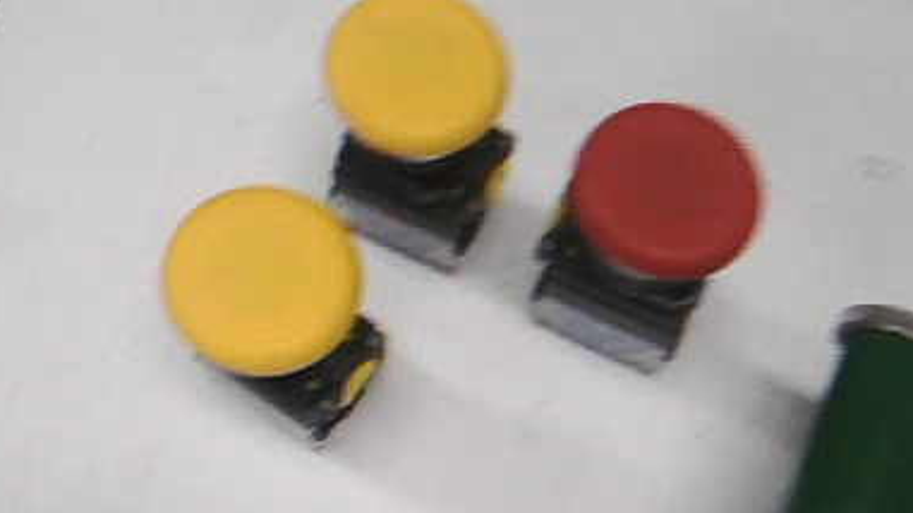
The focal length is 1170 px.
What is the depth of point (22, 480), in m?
0.284
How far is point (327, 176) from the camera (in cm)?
31.0
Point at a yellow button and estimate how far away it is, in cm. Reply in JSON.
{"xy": [413, 58], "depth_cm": 23.9}
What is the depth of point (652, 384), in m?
0.298
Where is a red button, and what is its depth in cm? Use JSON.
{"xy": [664, 180], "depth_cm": 23.4}
